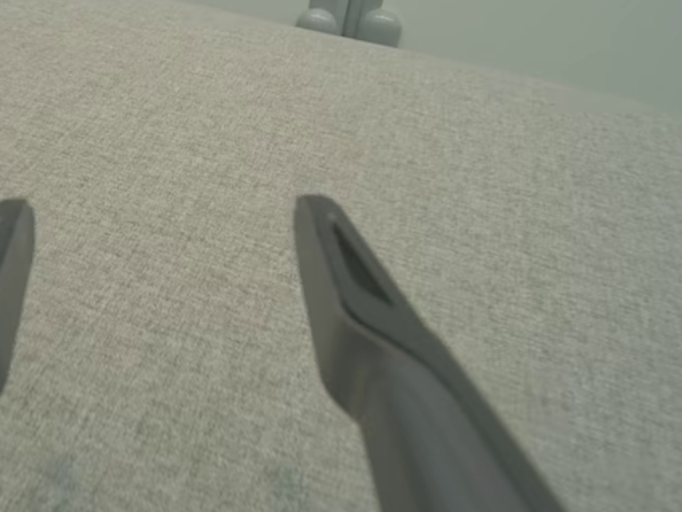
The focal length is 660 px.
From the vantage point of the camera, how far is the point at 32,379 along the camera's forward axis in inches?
5.69

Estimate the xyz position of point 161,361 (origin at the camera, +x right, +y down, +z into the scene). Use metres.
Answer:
(-0.042, 0.026, 0.157)

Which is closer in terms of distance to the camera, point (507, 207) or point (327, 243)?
point (327, 243)

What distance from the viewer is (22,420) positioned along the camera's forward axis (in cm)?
13.7

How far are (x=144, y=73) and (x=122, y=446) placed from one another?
0.160 meters

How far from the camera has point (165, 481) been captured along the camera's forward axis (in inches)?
5.46

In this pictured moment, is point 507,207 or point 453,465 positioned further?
point 507,207

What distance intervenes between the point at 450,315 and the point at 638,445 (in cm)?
4.7

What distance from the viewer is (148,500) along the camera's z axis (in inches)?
5.32

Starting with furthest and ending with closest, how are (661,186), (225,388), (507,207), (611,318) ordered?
(661,186), (507,207), (611,318), (225,388)

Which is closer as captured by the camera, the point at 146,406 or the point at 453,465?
the point at 453,465

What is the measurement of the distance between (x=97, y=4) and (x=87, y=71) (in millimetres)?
73

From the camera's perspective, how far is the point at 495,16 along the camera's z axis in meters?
0.621

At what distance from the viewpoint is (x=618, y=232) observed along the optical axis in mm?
238

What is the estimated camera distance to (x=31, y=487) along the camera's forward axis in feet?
0.425

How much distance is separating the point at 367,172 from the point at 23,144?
116mm

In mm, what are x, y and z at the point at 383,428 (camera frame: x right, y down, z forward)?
(4, 19, 82)

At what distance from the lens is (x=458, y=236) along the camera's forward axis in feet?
0.713

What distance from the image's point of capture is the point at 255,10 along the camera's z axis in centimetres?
61.8

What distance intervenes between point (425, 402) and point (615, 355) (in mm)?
133

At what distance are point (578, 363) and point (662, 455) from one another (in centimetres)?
2.5

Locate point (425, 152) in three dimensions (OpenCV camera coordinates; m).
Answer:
(0.029, -0.037, 0.249)

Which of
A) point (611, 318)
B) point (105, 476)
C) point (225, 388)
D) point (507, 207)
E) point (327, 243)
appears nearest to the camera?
point (327, 243)
